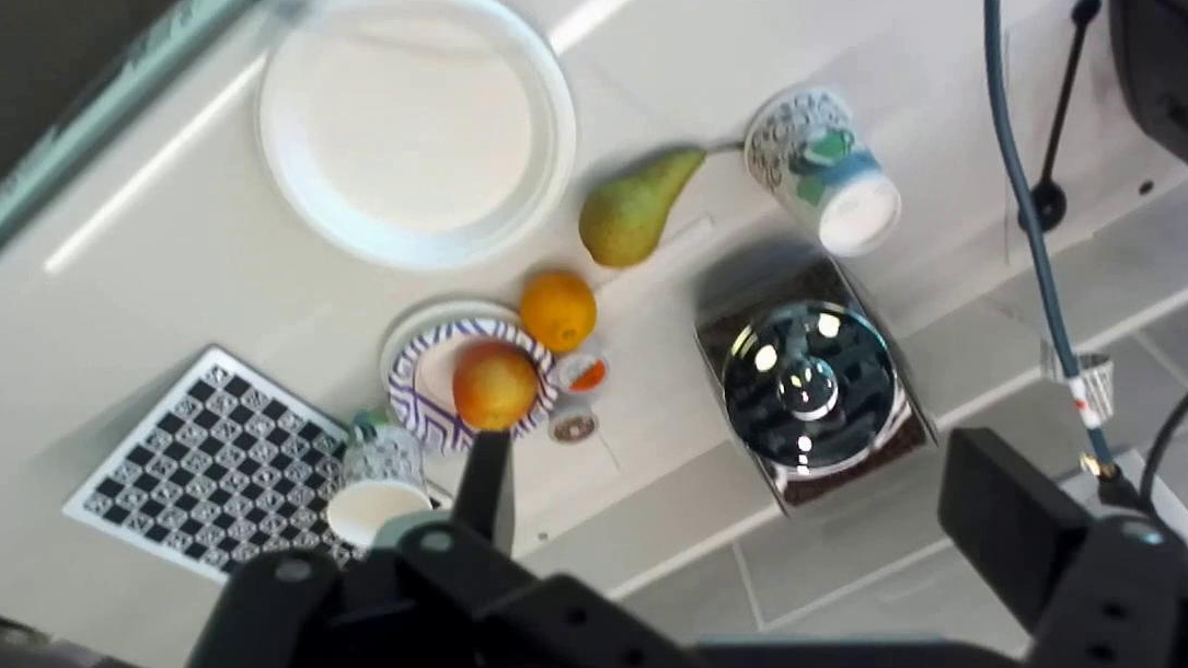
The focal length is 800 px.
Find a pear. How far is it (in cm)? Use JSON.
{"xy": [627, 205], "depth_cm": 60.9}
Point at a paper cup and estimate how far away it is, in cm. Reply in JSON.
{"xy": [812, 164], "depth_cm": 57.1}
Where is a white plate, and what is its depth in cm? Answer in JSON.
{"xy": [418, 121], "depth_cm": 58.5}
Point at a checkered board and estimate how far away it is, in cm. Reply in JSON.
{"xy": [214, 484], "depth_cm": 74.6}
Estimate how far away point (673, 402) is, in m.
0.827
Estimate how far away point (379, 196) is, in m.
0.620
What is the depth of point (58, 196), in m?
0.590
